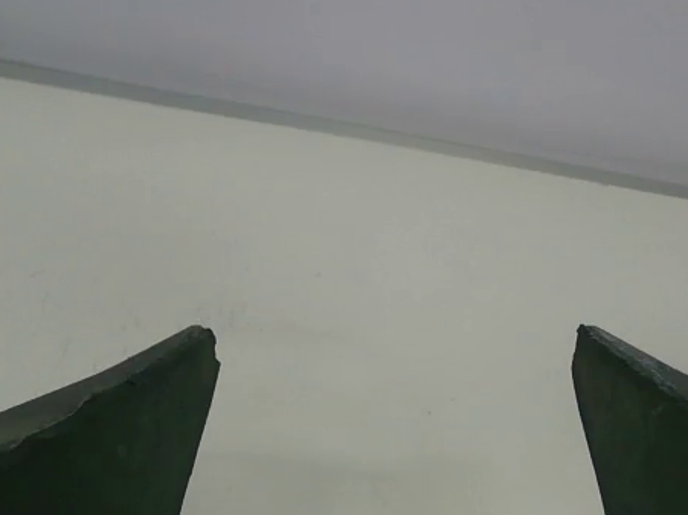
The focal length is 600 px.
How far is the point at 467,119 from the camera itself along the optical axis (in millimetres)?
661

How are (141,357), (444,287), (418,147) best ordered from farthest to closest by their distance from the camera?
(418,147), (444,287), (141,357)

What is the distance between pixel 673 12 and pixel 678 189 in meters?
0.289

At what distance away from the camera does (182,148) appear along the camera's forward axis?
63.2 cm

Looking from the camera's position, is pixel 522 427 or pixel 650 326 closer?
pixel 522 427

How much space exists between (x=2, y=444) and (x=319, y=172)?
1.901 ft

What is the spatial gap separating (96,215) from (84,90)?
0.508 ft

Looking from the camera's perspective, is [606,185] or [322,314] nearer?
[322,314]

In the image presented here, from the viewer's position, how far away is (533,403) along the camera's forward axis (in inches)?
22.30

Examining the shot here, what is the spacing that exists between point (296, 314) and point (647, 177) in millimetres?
482

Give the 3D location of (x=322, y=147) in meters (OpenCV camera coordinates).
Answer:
(-0.022, -0.122, 0.666)

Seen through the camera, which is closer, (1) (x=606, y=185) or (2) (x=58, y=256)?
(2) (x=58, y=256)

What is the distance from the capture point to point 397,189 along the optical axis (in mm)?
658

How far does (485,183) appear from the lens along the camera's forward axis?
0.687m

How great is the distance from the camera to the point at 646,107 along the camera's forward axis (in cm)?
62.4

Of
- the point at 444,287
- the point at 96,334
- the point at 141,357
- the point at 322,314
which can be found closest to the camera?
the point at 141,357

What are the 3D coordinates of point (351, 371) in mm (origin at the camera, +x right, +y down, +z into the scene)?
(8, 104, 550)

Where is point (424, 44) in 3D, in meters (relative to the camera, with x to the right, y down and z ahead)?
(0.079, -0.206, 0.576)

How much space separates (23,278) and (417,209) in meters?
0.380

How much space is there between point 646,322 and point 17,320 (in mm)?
618

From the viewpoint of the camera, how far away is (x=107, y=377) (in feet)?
0.374

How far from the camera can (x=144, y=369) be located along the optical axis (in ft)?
0.387

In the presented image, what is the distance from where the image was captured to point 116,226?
577 mm
